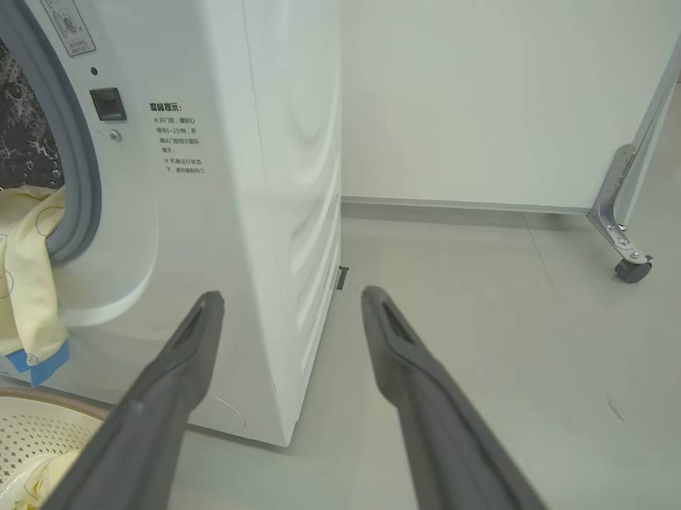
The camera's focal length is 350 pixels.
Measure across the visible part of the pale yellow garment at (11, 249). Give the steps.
Physical span ≈ 20.0 cm
Edge pixels: (10, 189), (14, 351)
Apparent span = √((14 - 10)² + (351 - 189)²) = 162 px
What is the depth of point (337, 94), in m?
0.537
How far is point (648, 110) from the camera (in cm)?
67.0
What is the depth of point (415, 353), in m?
0.081
